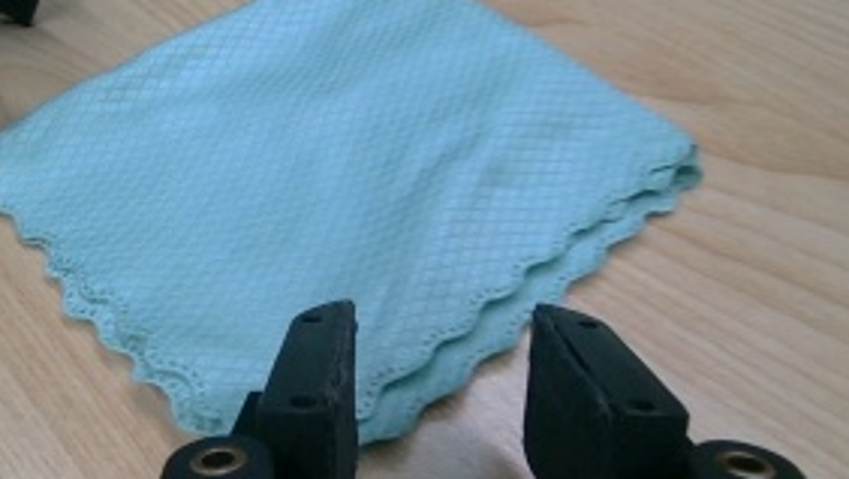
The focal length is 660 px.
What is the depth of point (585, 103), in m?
0.15
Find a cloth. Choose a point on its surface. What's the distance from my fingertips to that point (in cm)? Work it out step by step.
Where the fingertips would meet: at (442, 375), depth ≈ 11.2 cm
Cloth: at (353, 149), depth ≈ 15.6 cm
Forward = object depth − fingertip depth = 15.6 − 11.2 = 4.4 cm
Right of the fingertips ≈ -1.8 cm
Down from the fingertips ≈ -5.1 cm
Total distance = √(forward² + right² + down²) = √(4.4² + (-1.8)² + (-5.1)²) = 7.0 cm
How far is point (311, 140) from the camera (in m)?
0.16
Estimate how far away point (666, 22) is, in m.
0.19
